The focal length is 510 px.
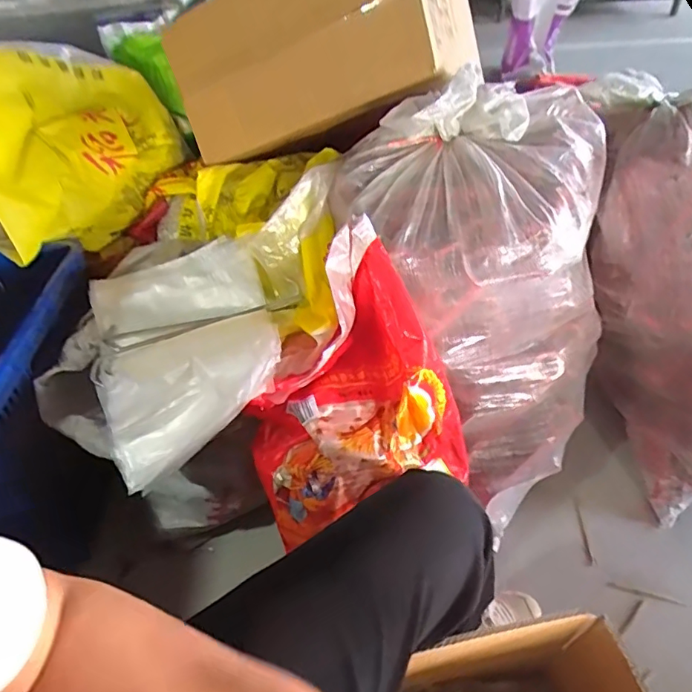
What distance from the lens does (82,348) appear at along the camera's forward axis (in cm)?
83.2

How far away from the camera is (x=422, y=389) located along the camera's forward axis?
2.265 ft

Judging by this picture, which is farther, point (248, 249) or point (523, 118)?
point (248, 249)

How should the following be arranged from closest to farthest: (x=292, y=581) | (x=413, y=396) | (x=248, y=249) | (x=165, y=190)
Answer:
(x=292, y=581)
(x=413, y=396)
(x=248, y=249)
(x=165, y=190)

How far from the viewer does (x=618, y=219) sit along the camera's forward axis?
831 millimetres

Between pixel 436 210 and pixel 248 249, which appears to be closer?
pixel 436 210

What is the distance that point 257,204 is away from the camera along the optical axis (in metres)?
0.931

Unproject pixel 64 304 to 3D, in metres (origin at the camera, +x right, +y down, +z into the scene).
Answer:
(-0.491, -0.072, 0.886)

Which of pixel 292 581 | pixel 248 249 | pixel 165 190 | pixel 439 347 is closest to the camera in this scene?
pixel 292 581

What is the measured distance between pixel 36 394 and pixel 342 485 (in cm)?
51.8

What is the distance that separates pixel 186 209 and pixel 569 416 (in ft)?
2.743

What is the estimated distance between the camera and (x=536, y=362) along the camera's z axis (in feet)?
2.672

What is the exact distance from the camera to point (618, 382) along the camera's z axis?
1.036m

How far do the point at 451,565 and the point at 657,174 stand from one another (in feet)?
2.097

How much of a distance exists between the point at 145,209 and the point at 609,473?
108.5cm

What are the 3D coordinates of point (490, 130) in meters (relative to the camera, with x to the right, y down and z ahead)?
(0.216, -0.323, 0.760)

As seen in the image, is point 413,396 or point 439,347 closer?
point 413,396

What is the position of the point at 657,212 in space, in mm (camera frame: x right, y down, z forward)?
(473, -202, 771)

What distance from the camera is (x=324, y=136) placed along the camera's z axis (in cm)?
94.9

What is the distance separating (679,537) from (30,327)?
1.194 metres

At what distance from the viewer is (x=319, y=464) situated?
2.068ft

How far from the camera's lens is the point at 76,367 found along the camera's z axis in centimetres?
82.2

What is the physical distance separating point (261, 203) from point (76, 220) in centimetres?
34.0
